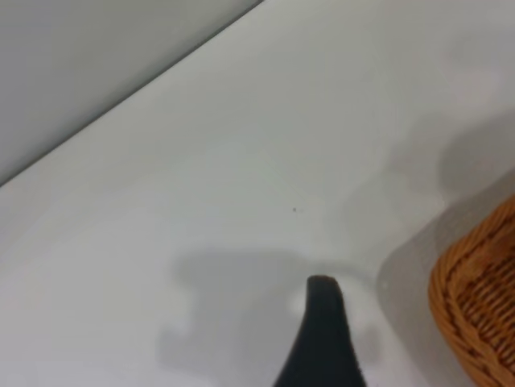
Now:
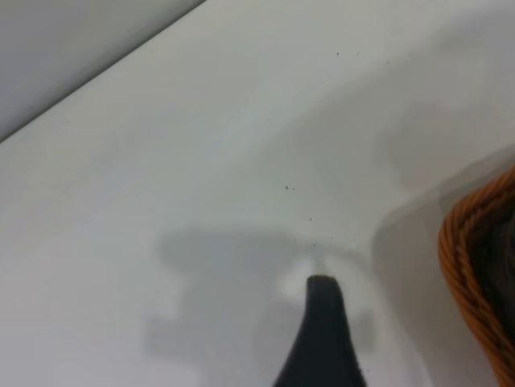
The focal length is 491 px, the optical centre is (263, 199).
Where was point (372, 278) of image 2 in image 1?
[376, 295]
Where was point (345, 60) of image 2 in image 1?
[347, 88]
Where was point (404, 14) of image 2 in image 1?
[402, 44]
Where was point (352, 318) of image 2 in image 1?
[357, 334]
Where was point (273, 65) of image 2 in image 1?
[278, 95]
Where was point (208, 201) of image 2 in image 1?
[220, 223]
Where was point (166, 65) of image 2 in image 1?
[179, 97]
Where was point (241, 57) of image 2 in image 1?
[249, 88]
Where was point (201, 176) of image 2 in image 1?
[213, 200]
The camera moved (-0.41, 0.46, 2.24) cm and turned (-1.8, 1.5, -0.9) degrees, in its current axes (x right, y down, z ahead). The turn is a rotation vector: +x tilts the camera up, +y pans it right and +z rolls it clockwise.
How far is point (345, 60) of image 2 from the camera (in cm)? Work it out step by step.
Match in image 1: (347, 88)
Lens distortion: small
Without the rotation = (347, 88) rotated by (1.8, -1.5, 0.9) degrees = (336, 73)
Disparity in y = 73 - 60 = 13 px
Pixels from centre = 73 - 199 = -126 px
Depth = (focal length * move down - pixels from centre * move ahead) / disparity = (491 * 0.46 - (-126) * 2.24) / 13 = (225.86 - (-282.24)) / 13 = 508.1 / 13 = 39.1 cm
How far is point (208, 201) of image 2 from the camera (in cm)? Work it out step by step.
Match in image 1: (220, 223)
Lens distortion: small
Without the rotation = (220, 223) rotated by (1.8, -1.5, 0.9) degrees = (207, 207)
Disparity in y = 207 - 201 = 6 px, too small to triangulate
Depth ≈ 37.4 cm
